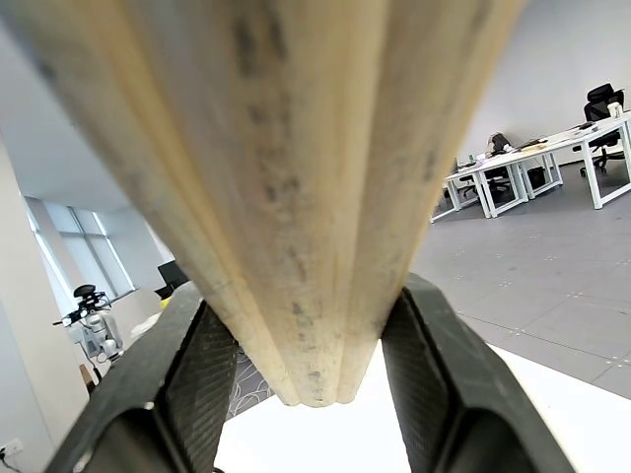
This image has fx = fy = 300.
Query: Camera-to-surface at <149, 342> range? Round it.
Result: I'd estimate 0.06 m.
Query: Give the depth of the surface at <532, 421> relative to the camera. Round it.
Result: Around 0.05 m.
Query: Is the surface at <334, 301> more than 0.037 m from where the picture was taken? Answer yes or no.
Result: Yes
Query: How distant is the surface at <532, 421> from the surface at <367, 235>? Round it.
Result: Just about 0.04 m.
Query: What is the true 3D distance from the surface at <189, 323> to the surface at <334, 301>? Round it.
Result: It's about 0.03 m.
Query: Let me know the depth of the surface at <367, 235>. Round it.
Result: Roughly 0.05 m.
